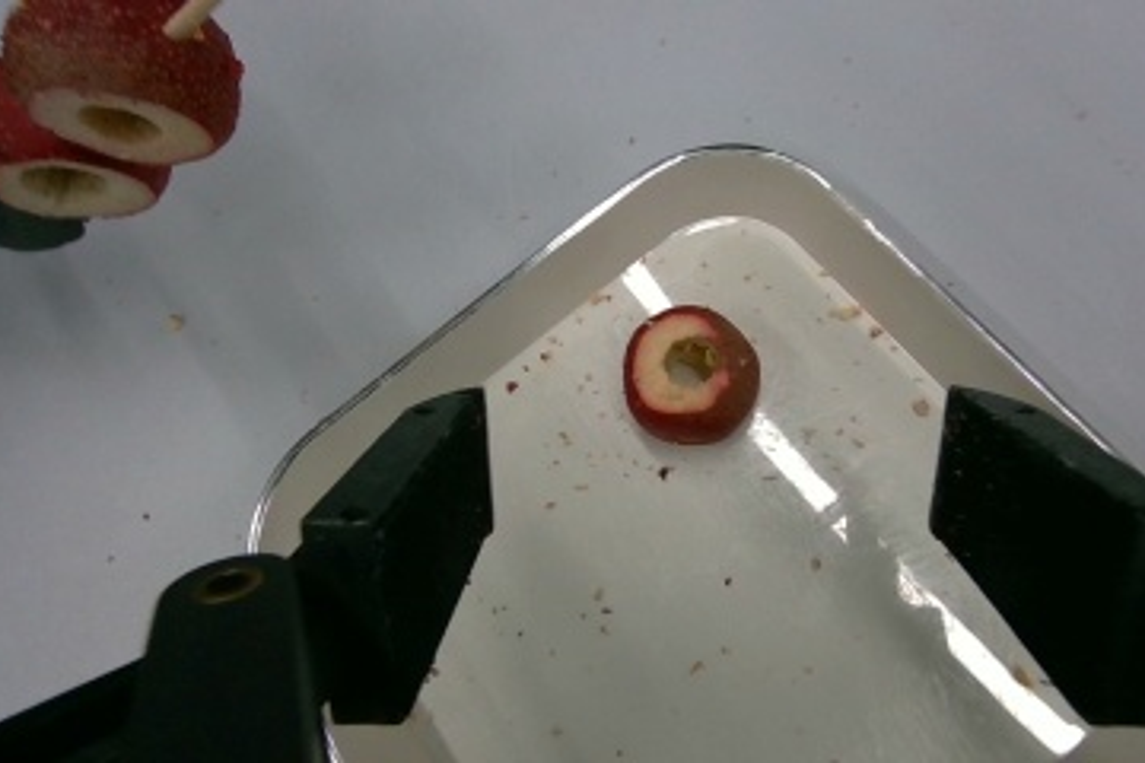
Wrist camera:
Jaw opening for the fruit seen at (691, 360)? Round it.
3 centimetres
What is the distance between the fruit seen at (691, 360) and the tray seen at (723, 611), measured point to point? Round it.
About 5 centimetres.
